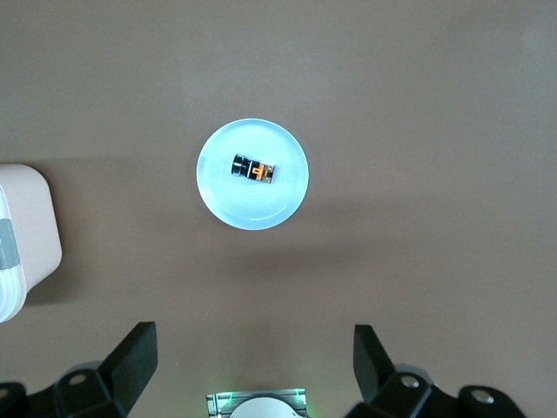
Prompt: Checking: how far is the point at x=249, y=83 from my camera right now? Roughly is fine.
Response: around 543 mm

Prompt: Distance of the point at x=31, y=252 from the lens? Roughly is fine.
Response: around 494 mm

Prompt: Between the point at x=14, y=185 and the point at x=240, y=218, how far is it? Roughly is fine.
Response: around 331 mm

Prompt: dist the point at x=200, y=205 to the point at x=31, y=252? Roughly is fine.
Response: around 257 mm

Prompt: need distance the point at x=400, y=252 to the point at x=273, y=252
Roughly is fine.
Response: around 231 mm

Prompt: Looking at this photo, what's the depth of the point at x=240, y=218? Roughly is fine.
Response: around 584 mm

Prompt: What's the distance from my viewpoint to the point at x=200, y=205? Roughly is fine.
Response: around 584 mm

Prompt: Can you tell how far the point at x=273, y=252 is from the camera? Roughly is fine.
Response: around 606 mm

